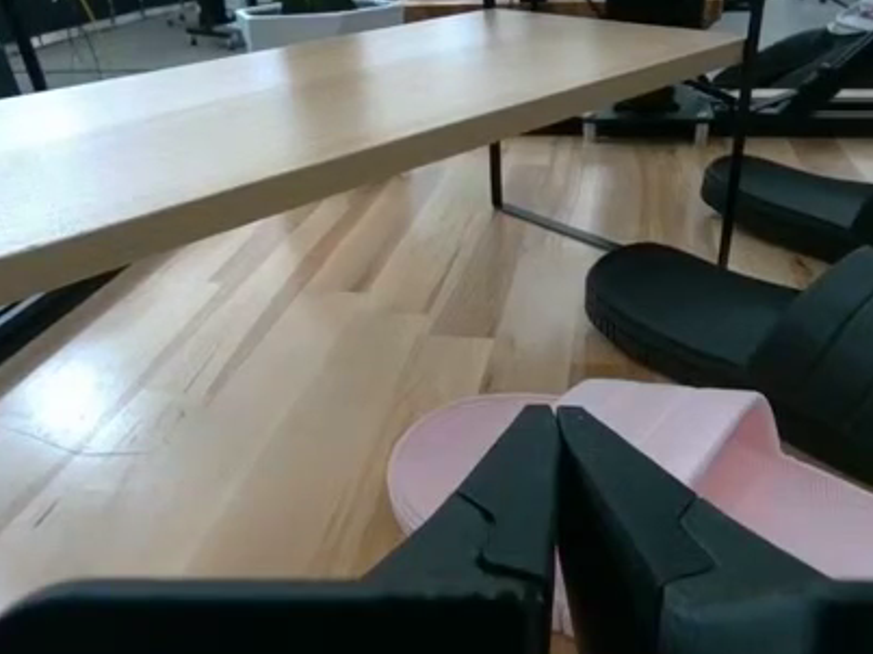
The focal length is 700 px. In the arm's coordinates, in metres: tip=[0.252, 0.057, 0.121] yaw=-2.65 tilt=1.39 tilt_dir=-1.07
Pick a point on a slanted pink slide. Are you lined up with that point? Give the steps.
Slanted pink slide: pixel (705, 434)
Spot straight below the gripper: below the picture
Error right in the picture ≈ 0.056 m
Error up in the picture ≈ 0.106 m
Picture right, in the arm's axes = (cos(yaw), sin(yaw)) = (cos(-2.65), sin(-2.65)) = (-0.882, -0.472)
Picture up, in the arm's axes = (-sin(yaw), cos(yaw)) = (0.472, -0.882)
Move = error right × picture right + error up × picture up = 0.056 × (-0.882, -0.472) + 0.106 × (0.472, -0.882) = (0.001, -0.120) m
Goal = tip + move = (0.252, 0.057) + (0.001, -0.120) = (0.253, -0.063) m
Distance to move = √(0.001² + (-0.120)²) = 0.120 m
Lined up (within 0.02 m)? 0.120 ≥ 0.02, so no
